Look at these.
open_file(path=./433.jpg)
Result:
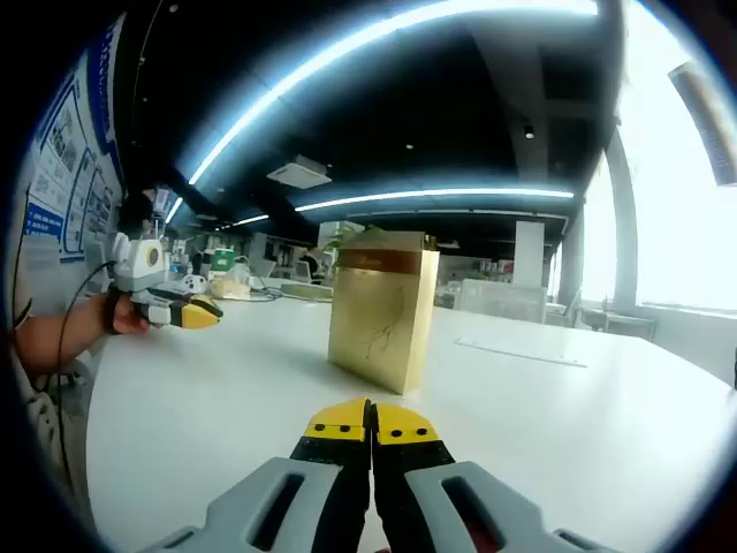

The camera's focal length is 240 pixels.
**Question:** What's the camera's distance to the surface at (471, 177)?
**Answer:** Around 364 centimetres

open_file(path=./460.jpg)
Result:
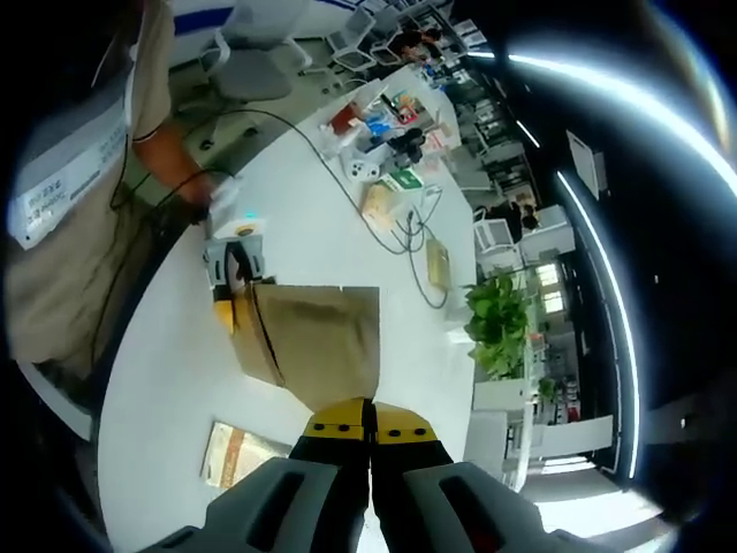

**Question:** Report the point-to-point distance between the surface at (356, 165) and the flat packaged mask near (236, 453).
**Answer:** Around 72 centimetres

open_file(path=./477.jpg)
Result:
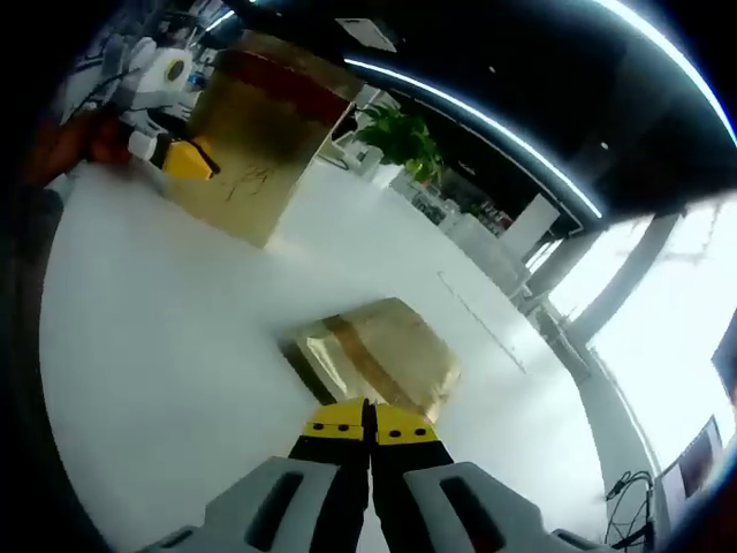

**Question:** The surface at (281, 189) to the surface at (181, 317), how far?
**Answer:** Around 12 centimetres

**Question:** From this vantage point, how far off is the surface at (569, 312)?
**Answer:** Around 210 centimetres

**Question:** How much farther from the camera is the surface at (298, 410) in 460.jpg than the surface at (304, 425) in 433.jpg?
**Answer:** 23 centimetres

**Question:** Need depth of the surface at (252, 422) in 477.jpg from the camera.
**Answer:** Around 10 centimetres

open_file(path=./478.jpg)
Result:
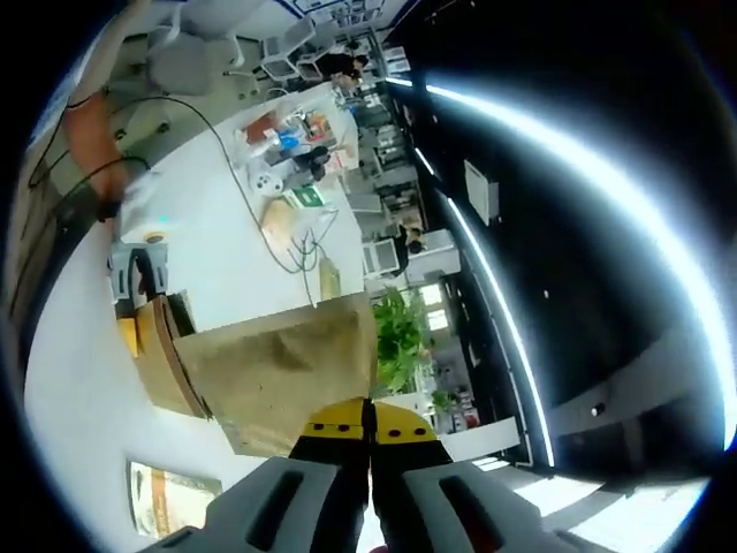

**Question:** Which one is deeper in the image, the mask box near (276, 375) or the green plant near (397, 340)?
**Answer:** The green plant

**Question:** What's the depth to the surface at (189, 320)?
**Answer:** Around 17 centimetres

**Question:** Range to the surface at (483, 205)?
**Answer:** Around 371 centimetres

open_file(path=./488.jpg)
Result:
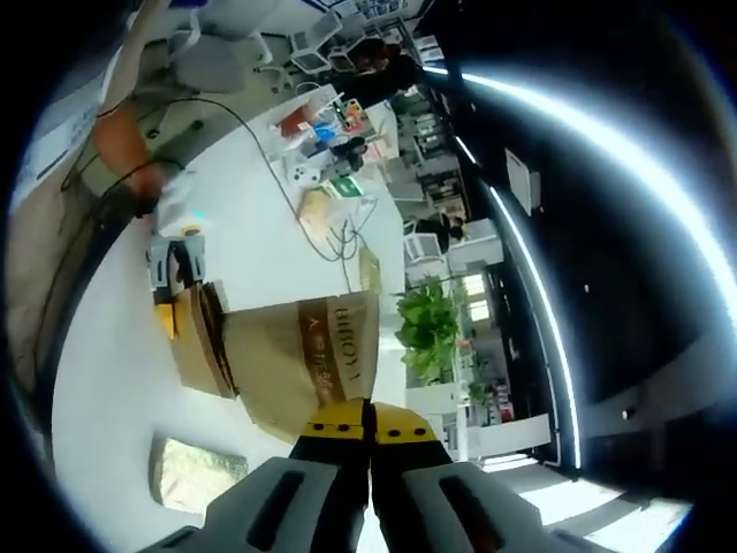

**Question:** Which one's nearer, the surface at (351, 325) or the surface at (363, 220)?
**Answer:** The surface at (351, 325)

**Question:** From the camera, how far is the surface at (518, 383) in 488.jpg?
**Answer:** Around 470 centimetres

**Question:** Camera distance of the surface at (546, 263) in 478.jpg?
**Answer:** Around 269 centimetres

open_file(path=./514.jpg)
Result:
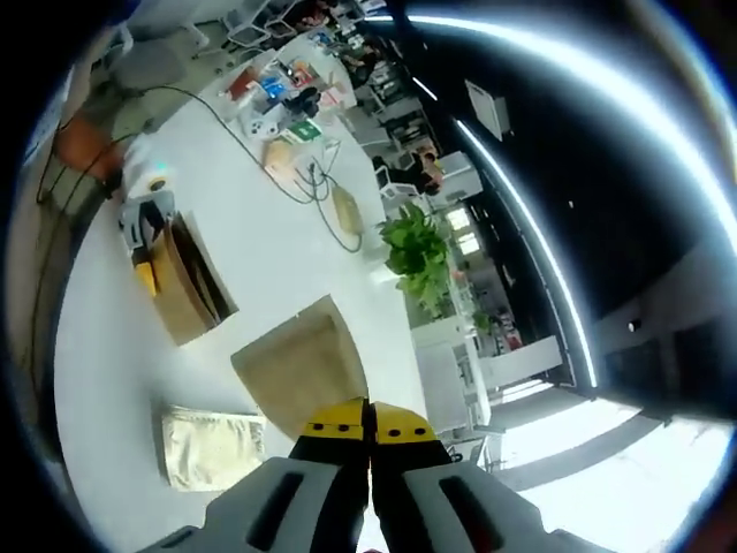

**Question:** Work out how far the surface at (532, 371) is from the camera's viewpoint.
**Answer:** Around 405 centimetres

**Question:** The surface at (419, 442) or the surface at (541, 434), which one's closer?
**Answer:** The surface at (419, 442)

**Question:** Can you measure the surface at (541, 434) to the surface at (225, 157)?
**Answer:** Around 406 centimetres

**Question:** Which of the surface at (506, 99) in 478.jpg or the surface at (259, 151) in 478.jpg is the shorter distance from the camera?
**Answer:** The surface at (259, 151) in 478.jpg

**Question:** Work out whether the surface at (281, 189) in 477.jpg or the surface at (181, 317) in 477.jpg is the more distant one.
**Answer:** The surface at (281, 189) in 477.jpg

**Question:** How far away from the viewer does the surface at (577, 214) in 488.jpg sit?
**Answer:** Around 219 centimetres

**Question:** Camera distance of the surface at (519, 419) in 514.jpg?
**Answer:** Around 320 centimetres

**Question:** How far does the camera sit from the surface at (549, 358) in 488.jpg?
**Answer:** Around 364 centimetres

